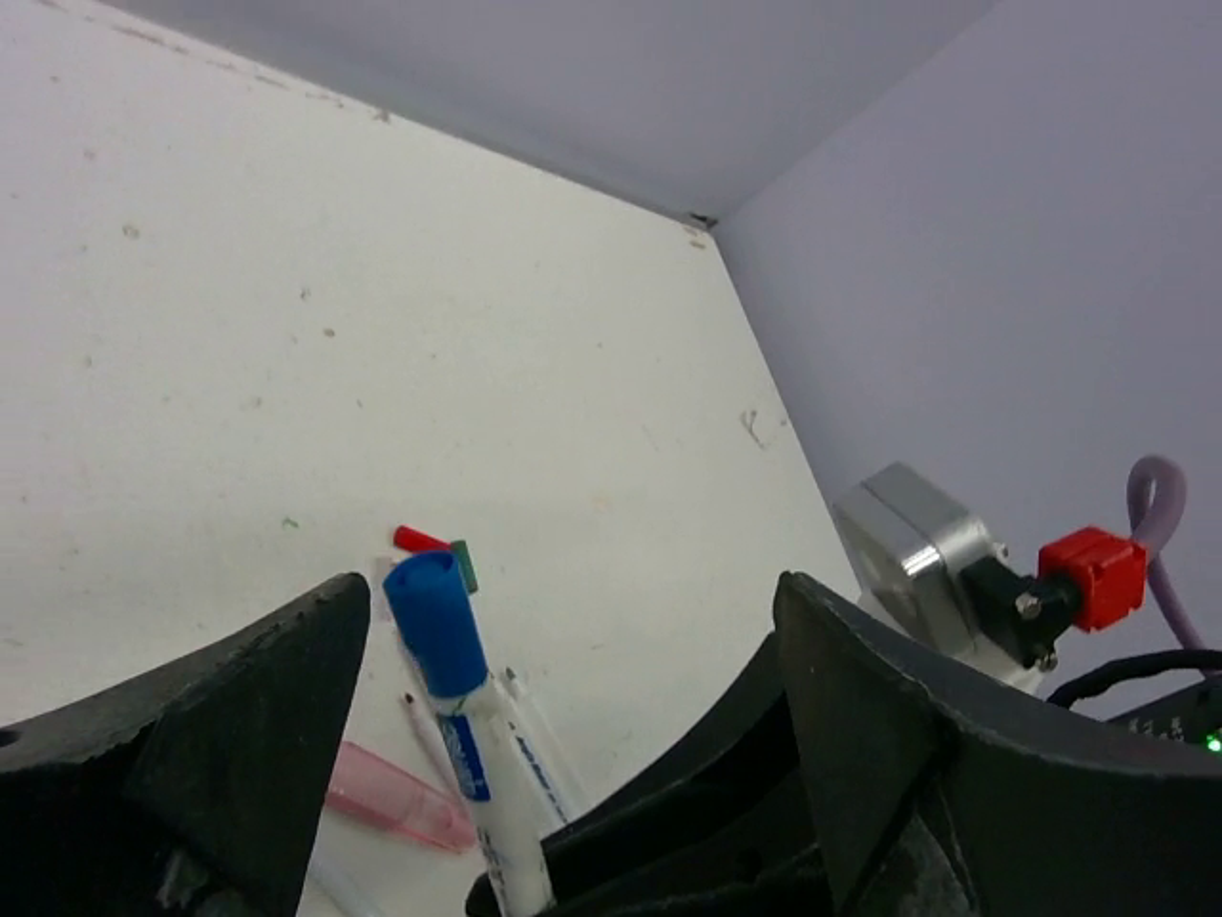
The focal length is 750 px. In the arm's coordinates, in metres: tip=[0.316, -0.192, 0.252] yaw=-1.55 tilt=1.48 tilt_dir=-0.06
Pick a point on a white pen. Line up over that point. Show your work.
White pen: pixel (426, 593)
Where the gripper would land: (487, 636)
Offset right in the image ≈ -0.019 m
Offset up in the image ≈ 0.003 m
Image right, in the arm's axes = (cos(yaw), sin(yaw)) = (cos(-1.55), sin(-1.55)) = (0.021, -1.000)
Image up, in the arm's axes = (-sin(yaw), cos(yaw)) = (1.000, 0.021)
Move = offset right × image right + offset up × image up = -0.019 × (0.021, -1.000) + 0.003 × (1.000, 0.021) = (0.003, 0.019) m
New position = tip + move = (0.316, -0.192) + (0.003, 0.019) = (0.319, -0.173) m
Distance to move = √(0.003² + 0.019²) = 0.019 m
Lined up already (within 0.02 m)? 0.019 < 0.02, so yes
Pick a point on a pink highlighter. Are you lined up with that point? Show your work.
Pink highlighter: pixel (371, 791)
Where the gripper would land: (487, 636)
Offset right in the image ≈ 0.071 m, ignoring height (the point only appears left of the landing spot because of the viewpoint)
Offset up in the image ≈ 0.007 m, ignoring height (the point only appears below the landing spot because of the viewpoint)
Image right, in the arm's axes = (cos(yaw), sin(yaw)) = (cos(-1.55), sin(-1.55)) = (0.021, -1.000)
Image up, in the arm's axes = (-sin(yaw), cos(yaw)) = (1.000, 0.021)
Move = offset right × image right + offset up × image up = 0.071 × (0.021, -1.000) + 0.007 × (1.000, 0.021) = (0.008, -0.071) m
New position = tip + move = (0.316, -0.192) + (0.008, -0.071) = (0.324, -0.263) m
Distance to move = √(0.008² + (-0.071)²) = 0.071 m
Lined up (within 0.02 m)? 0.071 ≥ 0.02, so no
